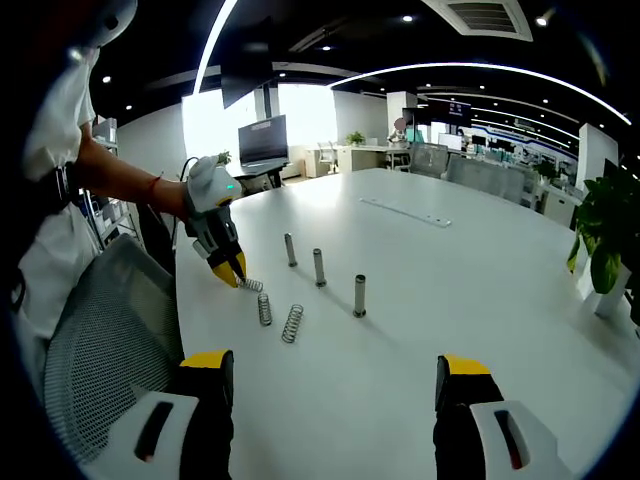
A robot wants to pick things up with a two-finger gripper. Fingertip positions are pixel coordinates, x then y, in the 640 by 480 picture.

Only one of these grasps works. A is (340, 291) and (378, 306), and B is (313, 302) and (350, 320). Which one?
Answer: A

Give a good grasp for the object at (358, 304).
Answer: [[344, 291], [375, 303]]

